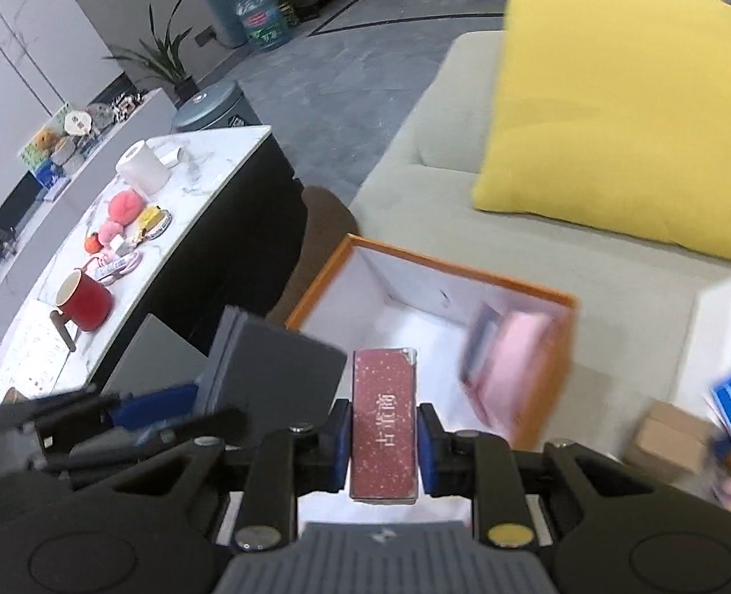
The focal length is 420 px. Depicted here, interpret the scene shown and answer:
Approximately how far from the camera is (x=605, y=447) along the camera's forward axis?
0.33 metres

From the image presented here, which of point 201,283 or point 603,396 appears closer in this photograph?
point 603,396

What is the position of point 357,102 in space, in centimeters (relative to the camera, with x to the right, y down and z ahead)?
(-4.0, -82.7, 170.0)

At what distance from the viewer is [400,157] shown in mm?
703

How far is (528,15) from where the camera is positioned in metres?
0.45

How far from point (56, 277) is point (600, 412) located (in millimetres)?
1198

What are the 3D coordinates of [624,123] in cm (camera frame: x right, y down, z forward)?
(28.3, -19.4, 38.2)

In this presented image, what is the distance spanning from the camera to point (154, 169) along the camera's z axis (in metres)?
0.91

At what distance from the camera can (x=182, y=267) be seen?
813mm

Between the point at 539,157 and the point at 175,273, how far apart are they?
27.08 inches

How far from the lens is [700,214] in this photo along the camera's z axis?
35.0 cm

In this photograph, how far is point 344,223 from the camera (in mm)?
587

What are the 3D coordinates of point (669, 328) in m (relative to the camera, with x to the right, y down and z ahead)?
(0.313, 0.031, 0.363)

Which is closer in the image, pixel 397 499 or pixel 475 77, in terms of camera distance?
pixel 397 499

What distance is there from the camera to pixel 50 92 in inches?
68.25

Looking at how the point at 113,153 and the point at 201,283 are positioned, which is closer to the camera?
the point at 201,283

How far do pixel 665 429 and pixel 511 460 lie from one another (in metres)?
0.29

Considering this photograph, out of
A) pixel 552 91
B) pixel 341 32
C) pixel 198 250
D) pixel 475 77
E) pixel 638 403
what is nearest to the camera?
pixel 638 403

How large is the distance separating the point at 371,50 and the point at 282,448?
90.04 inches

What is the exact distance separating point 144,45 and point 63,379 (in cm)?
230.9

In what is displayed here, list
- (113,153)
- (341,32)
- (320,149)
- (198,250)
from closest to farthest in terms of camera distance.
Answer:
(198,250)
(320,149)
(113,153)
(341,32)

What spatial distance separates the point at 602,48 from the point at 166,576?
569 millimetres

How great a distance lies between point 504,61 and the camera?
1.555ft
